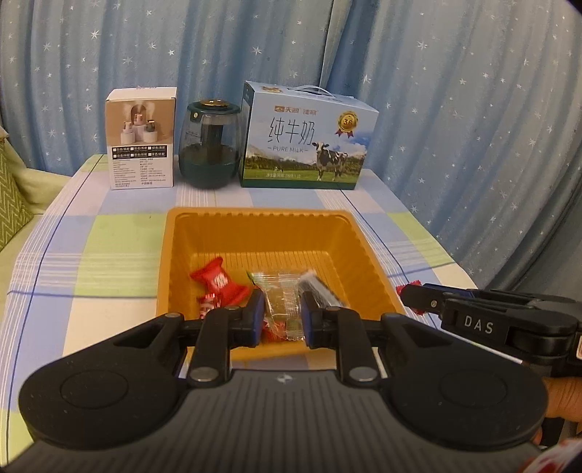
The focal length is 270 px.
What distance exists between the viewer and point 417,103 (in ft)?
2.238

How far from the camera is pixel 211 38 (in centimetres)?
59.5

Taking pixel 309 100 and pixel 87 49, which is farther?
pixel 87 49

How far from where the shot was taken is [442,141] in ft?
2.448

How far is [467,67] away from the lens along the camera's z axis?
0.577 m

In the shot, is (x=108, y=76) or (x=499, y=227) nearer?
(x=108, y=76)

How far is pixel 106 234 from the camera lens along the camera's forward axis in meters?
0.375

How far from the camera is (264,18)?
607 mm

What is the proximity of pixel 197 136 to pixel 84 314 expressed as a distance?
353 millimetres

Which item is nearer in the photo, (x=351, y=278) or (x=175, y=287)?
(x=175, y=287)

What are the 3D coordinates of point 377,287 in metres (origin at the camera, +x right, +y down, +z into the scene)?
(0.122, 0.075, 0.335)

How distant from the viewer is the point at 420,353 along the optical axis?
0.210 ft

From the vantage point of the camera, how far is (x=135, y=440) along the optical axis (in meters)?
0.035

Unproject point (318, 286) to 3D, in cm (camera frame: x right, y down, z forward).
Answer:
(4.6, 7.5, 35.9)

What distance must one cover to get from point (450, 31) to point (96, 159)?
1049 millimetres

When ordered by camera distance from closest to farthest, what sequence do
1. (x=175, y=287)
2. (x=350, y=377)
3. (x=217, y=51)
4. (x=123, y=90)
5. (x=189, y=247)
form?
(x=350, y=377) → (x=175, y=287) → (x=189, y=247) → (x=123, y=90) → (x=217, y=51)

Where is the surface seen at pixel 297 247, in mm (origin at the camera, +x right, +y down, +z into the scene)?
(22, 27, 427)

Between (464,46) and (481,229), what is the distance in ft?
2.497

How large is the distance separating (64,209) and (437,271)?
73.2 cm

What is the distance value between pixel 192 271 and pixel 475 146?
983 mm

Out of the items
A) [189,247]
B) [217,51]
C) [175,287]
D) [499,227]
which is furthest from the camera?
[499,227]

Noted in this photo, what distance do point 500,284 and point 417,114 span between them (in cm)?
97.7

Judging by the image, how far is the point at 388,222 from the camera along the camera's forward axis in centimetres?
56.2
